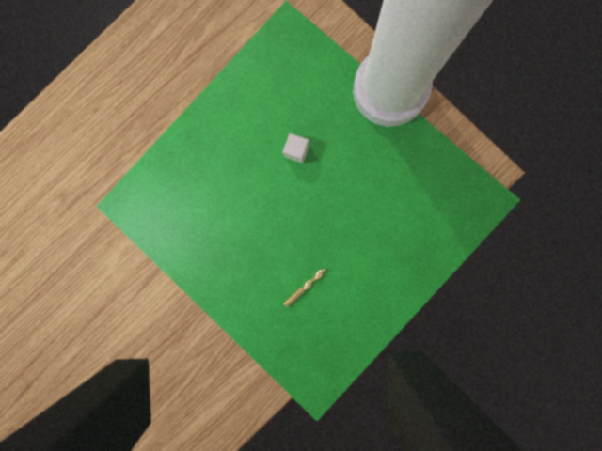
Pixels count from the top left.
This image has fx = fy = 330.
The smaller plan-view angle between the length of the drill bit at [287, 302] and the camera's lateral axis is 42 deg.
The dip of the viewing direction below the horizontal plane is 86 deg.
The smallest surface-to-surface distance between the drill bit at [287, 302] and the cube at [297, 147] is 5.1 in.
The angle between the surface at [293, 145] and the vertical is 90 deg.
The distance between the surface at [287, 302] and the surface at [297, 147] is 7.1 in.
